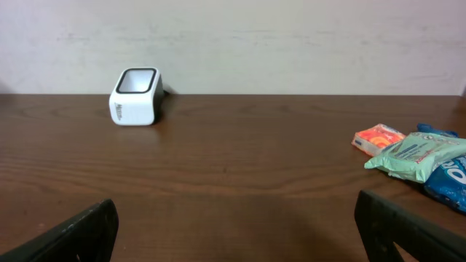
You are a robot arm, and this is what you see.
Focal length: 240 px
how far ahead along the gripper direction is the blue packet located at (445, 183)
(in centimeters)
17.6

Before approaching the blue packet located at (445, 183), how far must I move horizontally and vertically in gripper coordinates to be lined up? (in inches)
right 10.8 / down 4.6

